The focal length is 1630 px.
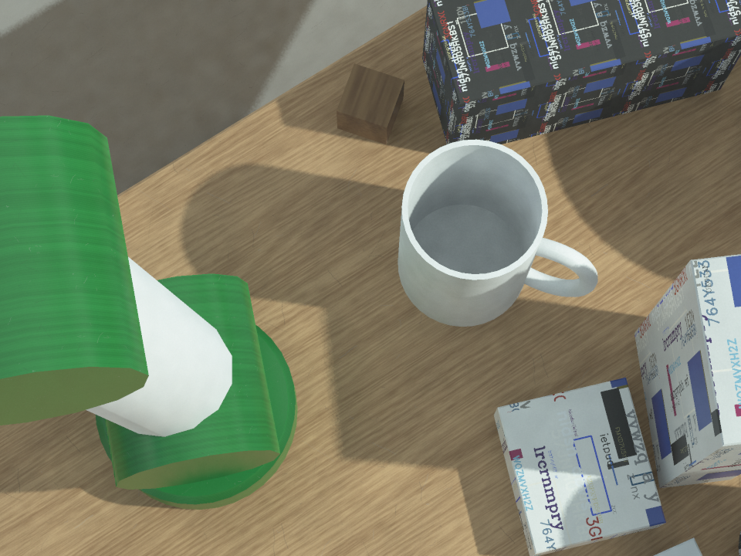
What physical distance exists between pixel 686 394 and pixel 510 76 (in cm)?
19.7

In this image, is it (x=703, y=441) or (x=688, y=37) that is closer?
(x=703, y=441)

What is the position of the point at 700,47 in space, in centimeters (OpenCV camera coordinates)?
(18.1, -12.6, 89.4)

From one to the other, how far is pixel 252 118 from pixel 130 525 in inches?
9.84

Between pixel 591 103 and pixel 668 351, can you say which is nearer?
pixel 668 351

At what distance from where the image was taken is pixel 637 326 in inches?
37.20

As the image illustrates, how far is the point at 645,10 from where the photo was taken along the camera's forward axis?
0.893 m

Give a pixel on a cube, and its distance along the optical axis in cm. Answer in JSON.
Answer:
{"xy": [370, 103], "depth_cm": 94.5}

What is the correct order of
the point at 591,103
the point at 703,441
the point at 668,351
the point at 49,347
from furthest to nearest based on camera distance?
the point at 591,103 → the point at 668,351 → the point at 703,441 → the point at 49,347

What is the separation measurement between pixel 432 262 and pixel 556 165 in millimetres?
164

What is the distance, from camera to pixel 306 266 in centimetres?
95.3

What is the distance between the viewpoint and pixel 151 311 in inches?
26.04

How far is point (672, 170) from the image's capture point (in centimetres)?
96.8

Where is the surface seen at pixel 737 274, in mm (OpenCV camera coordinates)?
(175, -2, 778)

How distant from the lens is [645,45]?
0.888 m

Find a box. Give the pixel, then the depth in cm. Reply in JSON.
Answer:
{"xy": [695, 374], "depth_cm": 79.8}

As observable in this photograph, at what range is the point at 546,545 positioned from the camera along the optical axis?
0.886 metres

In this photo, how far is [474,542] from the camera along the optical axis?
91.5 cm

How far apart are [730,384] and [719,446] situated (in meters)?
0.030
